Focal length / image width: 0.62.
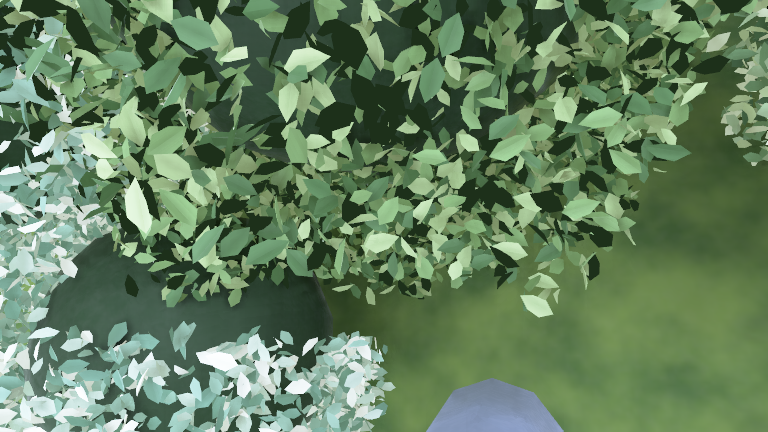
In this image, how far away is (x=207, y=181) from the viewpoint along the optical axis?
0.831 meters

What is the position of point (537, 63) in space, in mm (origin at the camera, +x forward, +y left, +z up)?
(1106, -352, 350)

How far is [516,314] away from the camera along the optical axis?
239.6cm

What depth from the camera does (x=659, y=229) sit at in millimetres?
2320

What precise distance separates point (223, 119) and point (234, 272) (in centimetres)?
45.1

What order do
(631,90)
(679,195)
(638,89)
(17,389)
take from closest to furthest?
(638,89)
(631,90)
(17,389)
(679,195)

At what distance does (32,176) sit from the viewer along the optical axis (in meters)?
1.707

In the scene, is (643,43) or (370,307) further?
(370,307)

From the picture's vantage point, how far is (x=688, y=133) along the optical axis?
240.3 centimetres

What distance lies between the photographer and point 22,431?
54.18 inches

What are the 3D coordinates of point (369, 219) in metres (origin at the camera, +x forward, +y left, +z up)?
(0.930, 0.028, -0.007)

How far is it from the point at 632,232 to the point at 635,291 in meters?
0.287

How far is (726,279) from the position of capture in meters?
2.184

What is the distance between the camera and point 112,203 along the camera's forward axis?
138.4cm

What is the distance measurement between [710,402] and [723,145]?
120.2 centimetres

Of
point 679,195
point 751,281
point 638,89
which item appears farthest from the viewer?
point 679,195

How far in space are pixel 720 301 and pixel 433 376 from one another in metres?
1.358

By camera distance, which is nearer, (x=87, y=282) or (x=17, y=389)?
(x=87, y=282)

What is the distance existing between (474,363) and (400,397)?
41.5 cm

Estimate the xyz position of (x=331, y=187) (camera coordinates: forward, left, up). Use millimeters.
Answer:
(1265, 138, 75)

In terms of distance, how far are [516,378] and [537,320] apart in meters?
0.296

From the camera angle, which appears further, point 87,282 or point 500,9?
point 87,282

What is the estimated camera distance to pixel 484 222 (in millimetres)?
1295
